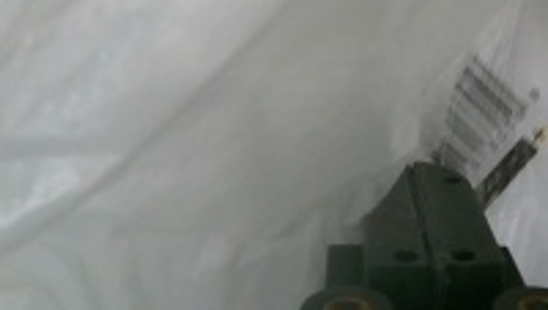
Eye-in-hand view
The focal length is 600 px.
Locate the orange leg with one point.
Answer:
no orange leg visible
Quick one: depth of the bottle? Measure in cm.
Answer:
no bottle in this image
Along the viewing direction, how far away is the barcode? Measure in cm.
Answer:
13.0cm
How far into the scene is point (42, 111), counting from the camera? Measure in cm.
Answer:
12.7cm
